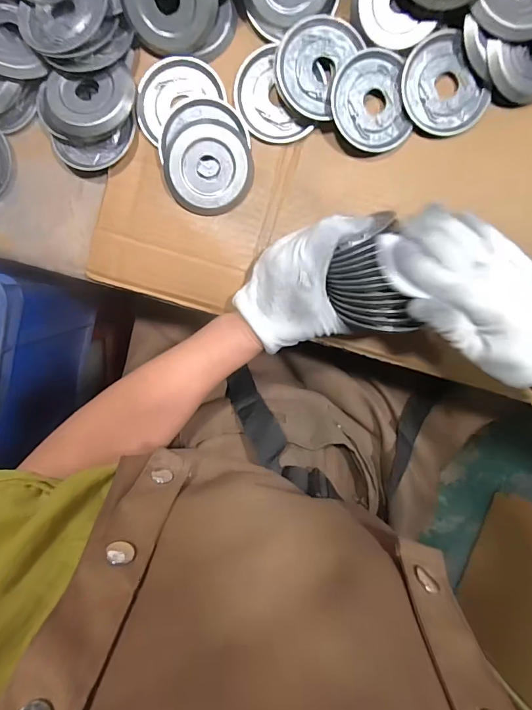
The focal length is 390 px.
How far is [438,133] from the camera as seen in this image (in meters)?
0.370

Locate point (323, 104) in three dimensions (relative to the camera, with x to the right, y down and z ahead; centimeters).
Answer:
(5.2, -23.5, 34.7)

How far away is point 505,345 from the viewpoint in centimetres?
31.2

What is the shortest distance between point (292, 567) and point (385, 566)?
6.3cm

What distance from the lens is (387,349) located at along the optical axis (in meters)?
0.416

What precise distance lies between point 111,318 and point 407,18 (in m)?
0.805

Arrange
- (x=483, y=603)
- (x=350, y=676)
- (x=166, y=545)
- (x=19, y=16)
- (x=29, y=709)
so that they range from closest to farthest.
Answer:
(x=29, y=709) → (x=350, y=676) → (x=166, y=545) → (x=19, y=16) → (x=483, y=603)

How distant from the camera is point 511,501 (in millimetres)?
1225

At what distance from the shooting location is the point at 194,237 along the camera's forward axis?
0.387 metres

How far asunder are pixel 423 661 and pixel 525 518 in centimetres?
123.7

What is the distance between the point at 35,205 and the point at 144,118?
0.478 feet

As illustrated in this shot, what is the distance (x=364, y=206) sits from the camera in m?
0.384

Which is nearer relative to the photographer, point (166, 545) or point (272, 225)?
point (166, 545)

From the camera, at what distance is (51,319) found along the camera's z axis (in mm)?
492

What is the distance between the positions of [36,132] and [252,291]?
0.911ft

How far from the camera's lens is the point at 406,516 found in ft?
1.620

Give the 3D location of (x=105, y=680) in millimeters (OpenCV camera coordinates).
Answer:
(-63, 125, 159)

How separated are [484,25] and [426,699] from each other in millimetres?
470

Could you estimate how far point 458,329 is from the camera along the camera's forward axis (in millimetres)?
317

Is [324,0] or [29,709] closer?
[29,709]

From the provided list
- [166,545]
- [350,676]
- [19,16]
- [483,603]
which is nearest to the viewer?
[350,676]

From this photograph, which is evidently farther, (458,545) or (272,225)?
(458,545)

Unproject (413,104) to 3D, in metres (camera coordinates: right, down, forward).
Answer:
(0.137, -0.236, 0.356)
